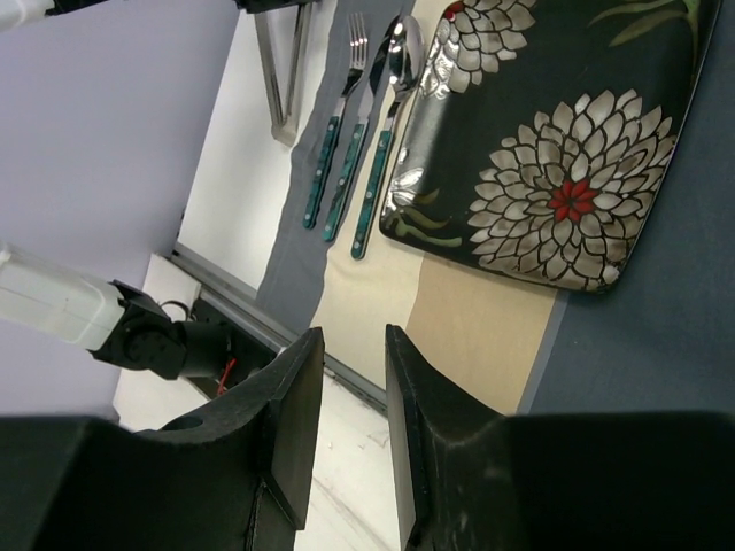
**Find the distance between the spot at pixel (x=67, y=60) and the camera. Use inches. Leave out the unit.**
23.1

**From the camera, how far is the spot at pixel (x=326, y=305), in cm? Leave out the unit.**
43.1

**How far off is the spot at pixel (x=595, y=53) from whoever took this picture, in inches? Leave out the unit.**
11.1

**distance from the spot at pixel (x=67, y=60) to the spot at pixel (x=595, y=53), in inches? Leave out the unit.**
25.0

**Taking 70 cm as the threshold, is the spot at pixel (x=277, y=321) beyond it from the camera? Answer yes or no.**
No.

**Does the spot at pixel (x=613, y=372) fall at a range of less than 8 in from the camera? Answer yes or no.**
No.

